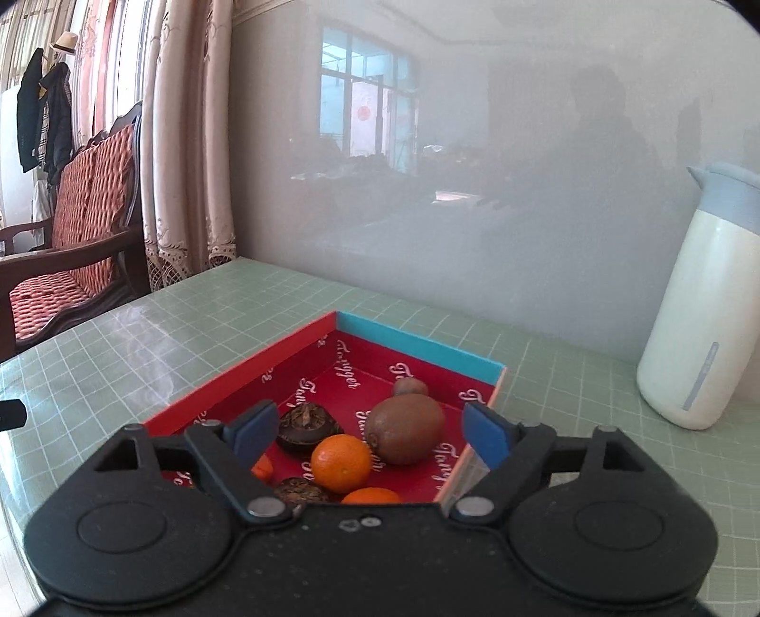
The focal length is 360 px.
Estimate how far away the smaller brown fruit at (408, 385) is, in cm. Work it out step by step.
Actual size ≈ 2.7 cm
Opposite edges: (392, 386), (426, 385)
Apparent size = √((426 − 392)² + (386 − 385)²) = 34 px
Depth = focal length × actual size ÷ apparent size = 360 × 2.7 ÷ 34 = 28.6 cm
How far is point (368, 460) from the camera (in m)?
0.21
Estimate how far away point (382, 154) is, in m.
0.47
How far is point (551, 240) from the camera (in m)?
0.39
